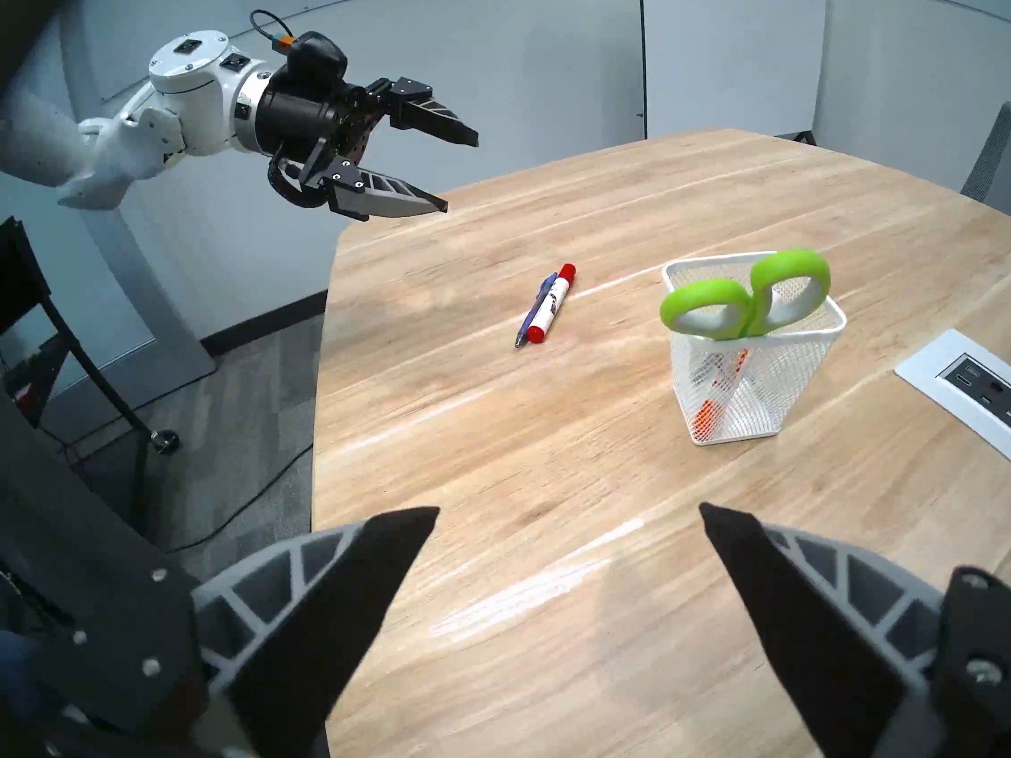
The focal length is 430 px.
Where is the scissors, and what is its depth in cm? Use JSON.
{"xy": [749, 314], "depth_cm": 20.9}
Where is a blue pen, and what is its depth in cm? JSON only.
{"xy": [522, 339], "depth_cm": 43.4}
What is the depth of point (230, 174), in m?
1.50
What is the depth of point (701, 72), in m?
1.86
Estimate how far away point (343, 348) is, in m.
0.47
